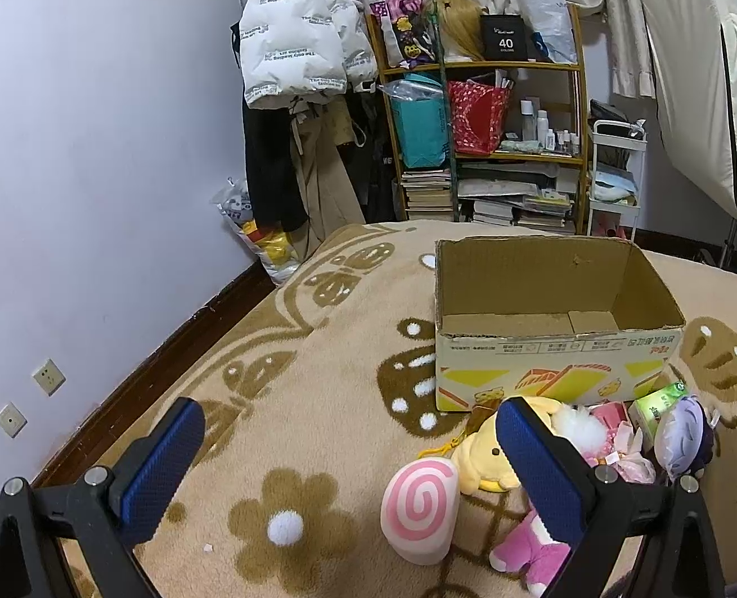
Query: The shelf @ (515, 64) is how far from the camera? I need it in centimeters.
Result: roughly 83.8cm
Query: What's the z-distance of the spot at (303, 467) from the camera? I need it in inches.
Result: roughly 11.5in
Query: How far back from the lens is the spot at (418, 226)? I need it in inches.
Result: roughly 26.6in
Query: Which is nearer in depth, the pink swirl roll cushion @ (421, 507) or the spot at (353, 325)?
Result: the pink swirl roll cushion @ (421, 507)
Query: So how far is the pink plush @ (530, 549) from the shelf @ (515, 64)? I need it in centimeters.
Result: roughly 118.0cm
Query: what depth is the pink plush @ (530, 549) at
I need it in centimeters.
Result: roughly 17.5cm
